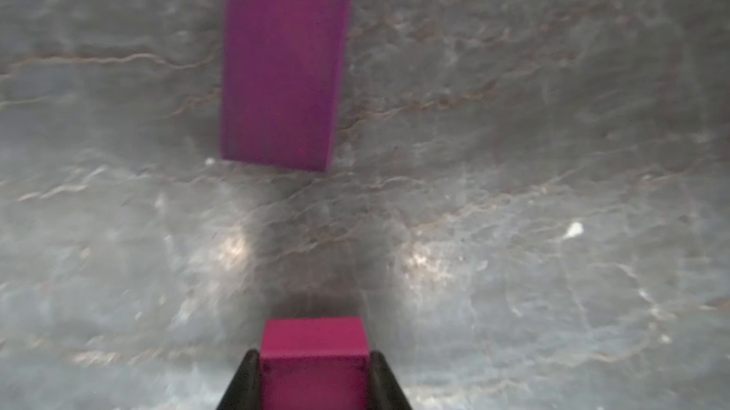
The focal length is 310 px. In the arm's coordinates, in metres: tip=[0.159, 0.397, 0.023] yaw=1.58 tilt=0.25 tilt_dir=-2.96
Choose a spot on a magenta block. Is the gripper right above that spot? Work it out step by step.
Magenta block: at (315, 351)
Spot straight below the gripper: (324, 365)
Error right in the picture ≈ -0.003 m
Error up in the picture ≈ 0.011 m
Picture right, in the arm's axes = (cos(yaw), sin(yaw)) = (cos(1.58), sin(1.58)) = (-0.009, 1.000)
Picture up, in the arm's axes = (-sin(yaw), cos(yaw)) = (-1.000, -0.009)
Move = error right · picture right + error up · picture up = -0.003 · (-0.009, 1.000) + 0.011 · (-1.000, -0.009) = (-0.011, -0.003) m
Goal = tip + move = (0.159, 0.397) + (-0.011, -0.003) = (0.148, 0.394) m
Distance to move = √((-0.011)² + (-0.003)²) = 0.011 m
Lined up (within 0.02 m)? 0.011 < 0.02, so yes
